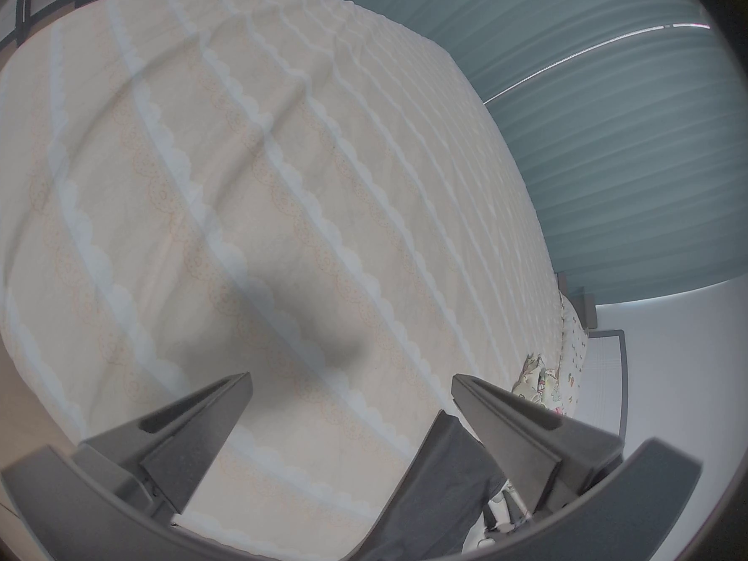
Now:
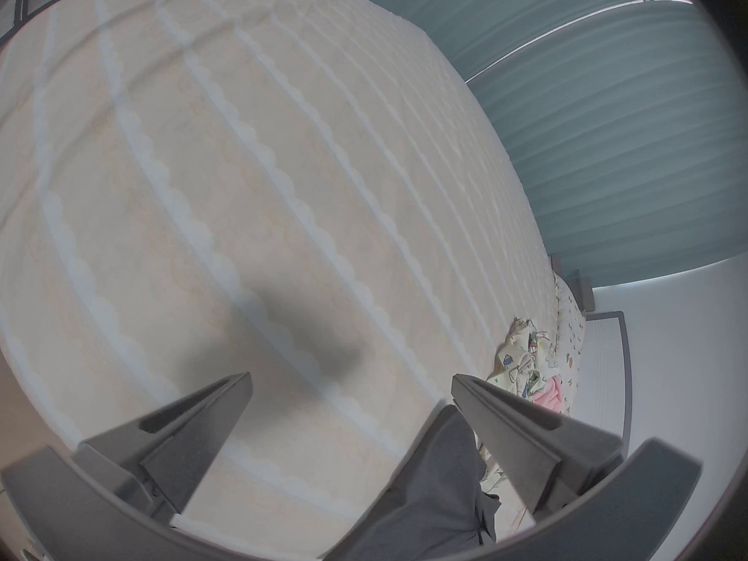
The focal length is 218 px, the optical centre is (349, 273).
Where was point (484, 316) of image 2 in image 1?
[506, 364]
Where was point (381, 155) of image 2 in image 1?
[444, 250]
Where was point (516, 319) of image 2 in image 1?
[528, 355]
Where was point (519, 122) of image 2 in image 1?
[532, 145]
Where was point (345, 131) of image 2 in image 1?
[421, 234]
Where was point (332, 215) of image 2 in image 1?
[418, 328]
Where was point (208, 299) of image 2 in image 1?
[347, 424]
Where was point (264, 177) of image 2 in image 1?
[374, 311]
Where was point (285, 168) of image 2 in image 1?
[386, 295]
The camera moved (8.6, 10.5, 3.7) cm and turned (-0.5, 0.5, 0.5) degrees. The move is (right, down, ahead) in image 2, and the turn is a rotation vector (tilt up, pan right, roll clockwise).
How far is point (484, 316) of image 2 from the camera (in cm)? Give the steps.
Match in image 1: (506, 364)
Lens distortion: too large to triangulate
Depth ≈ 32.8 cm
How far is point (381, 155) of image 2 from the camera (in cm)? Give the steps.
Match in image 1: (444, 250)
Lens distortion: too large to triangulate
Depth ≈ 23.7 cm
